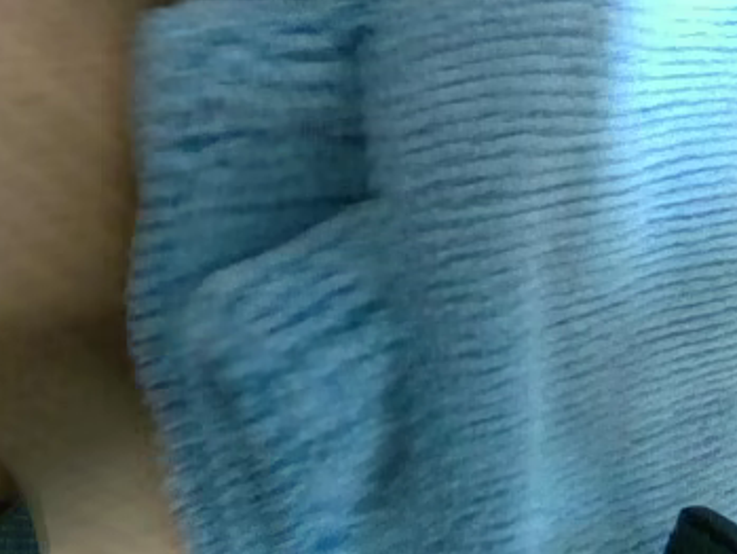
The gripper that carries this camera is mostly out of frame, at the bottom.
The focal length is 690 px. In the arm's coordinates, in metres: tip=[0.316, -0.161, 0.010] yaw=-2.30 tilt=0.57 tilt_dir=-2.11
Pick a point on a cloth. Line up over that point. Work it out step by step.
Cloth: pixel (537, 140)
Where the gripper would land: (337, 539)
Gap right in the image ≈ 0.022 m
Gap up in the image ≈ 0.055 m
Image right, in the arm's axes = (cos(yaw), sin(yaw)) = (cos(-2.30), sin(-2.30)) = (-0.666, -0.746)
Image up, in the arm's axes = (-sin(yaw), cos(yaw)) = (0.746, -0.666)
Move = gap right × image right + gap up × image up = 0.022 × (-0.666, -0.746) + 0.055 × (0.746, -0.666) = (0.026, -0.053) m
Target = tip + move = (0.316, -0.161) + (0.026, -0.053) = (0.342, -0.214) m
Length of the move = √(0.026² + (-0.053)²) = 0.059 m
Lined up already (within 0.02 m)? 0.059 ≥ 0.02, so no
